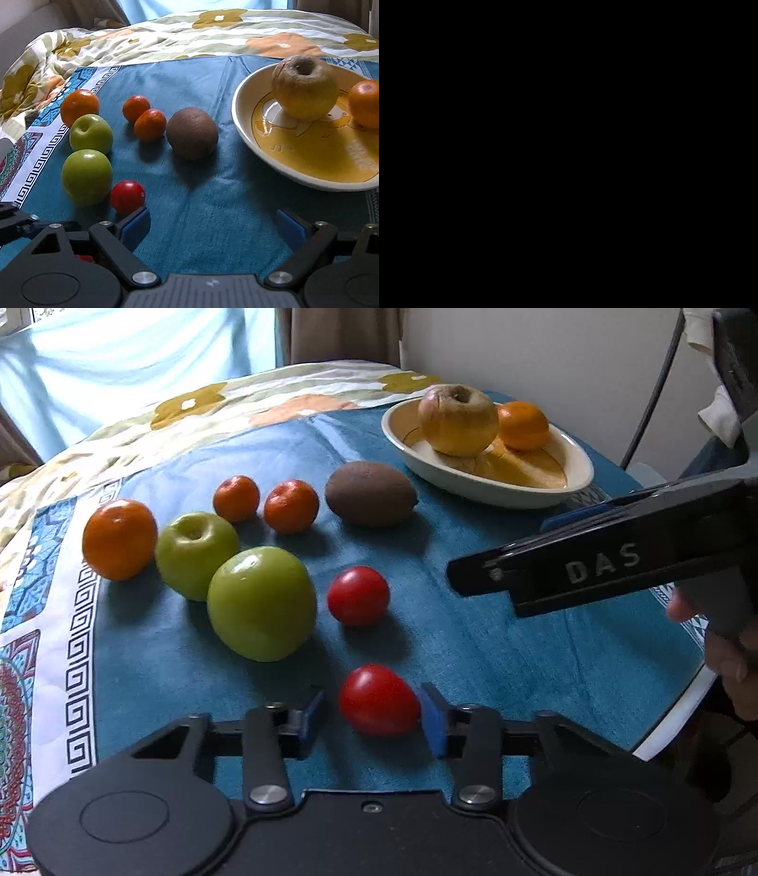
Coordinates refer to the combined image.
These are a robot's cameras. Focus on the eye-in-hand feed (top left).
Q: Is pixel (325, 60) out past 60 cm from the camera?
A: no
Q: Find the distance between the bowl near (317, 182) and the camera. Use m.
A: 0.150 m
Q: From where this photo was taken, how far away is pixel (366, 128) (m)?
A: 0.206 m
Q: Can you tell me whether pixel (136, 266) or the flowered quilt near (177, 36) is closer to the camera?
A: pixel (136, 266)
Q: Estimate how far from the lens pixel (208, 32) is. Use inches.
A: 37.7 in
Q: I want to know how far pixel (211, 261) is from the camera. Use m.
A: 0.165 m
